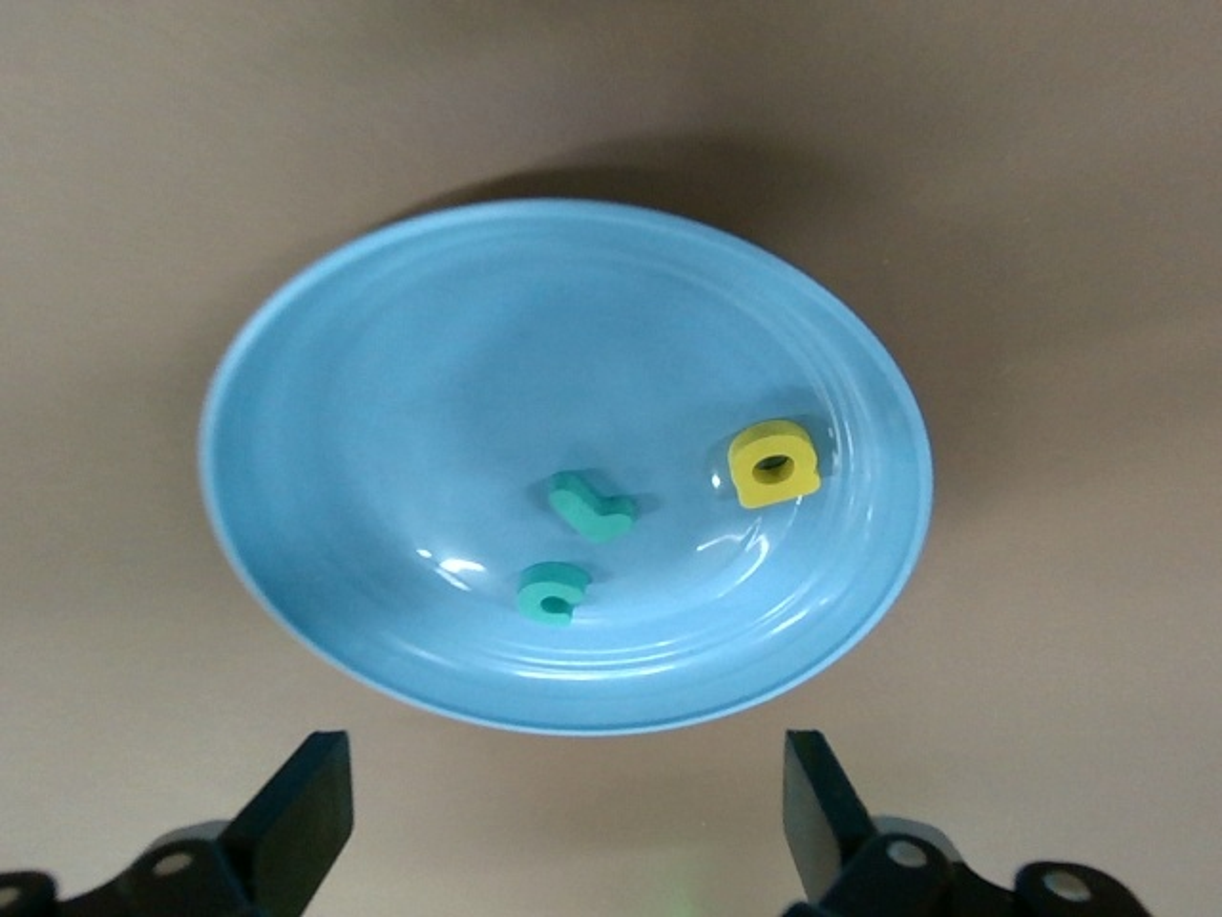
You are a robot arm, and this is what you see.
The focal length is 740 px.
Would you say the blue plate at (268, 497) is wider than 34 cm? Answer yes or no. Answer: No.
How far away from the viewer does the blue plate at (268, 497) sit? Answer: About 0.205 m.
